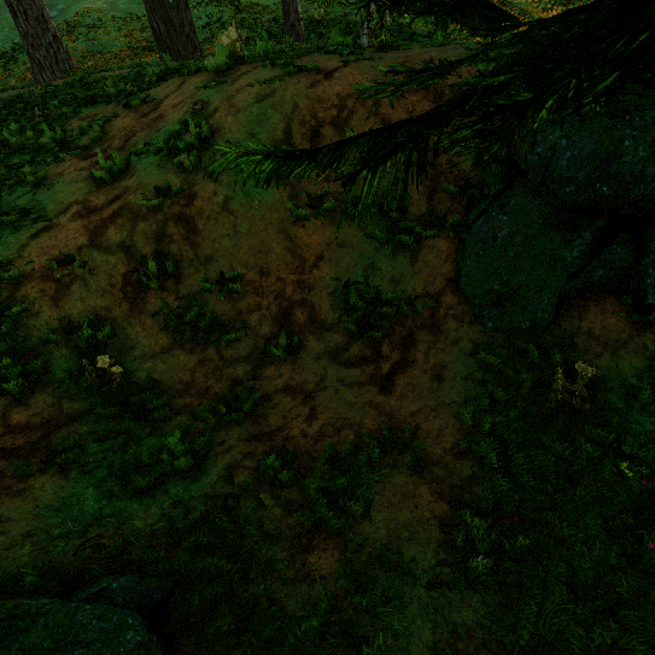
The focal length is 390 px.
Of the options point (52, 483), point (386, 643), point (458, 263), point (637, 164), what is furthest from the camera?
point (458, 263)

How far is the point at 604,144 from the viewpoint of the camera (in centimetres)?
528

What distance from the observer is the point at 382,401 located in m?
5.35

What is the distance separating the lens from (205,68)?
1020 centimetres

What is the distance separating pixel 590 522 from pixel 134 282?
7.09m

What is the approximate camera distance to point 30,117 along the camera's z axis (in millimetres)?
12314

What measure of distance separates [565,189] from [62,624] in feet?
24.0

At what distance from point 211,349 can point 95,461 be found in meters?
2.31

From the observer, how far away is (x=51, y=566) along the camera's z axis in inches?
142

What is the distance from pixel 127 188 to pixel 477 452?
733cm

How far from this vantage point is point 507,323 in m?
5.66

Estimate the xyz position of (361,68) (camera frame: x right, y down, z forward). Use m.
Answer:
(0.69, -5.09, 7.91)

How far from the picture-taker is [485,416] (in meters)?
4.78

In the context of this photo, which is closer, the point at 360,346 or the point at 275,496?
the point at 275,496

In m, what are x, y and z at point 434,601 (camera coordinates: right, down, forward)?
(0.90, 2.29, 3.05)

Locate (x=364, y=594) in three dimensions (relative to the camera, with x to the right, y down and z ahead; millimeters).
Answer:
(318, 2249, 3107)

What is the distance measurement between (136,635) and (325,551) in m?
1.58

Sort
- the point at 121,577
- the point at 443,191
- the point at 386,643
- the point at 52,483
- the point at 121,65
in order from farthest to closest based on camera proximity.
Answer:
the point at 121,65
the point at 443,191
the point at 52,483
the point at 121,577
the point at 386,643

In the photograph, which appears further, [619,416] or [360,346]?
[360,346]

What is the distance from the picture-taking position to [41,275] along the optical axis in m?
6.65

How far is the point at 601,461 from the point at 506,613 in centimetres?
210

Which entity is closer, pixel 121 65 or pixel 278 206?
pixel 278 206

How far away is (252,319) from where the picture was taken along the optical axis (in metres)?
6.78
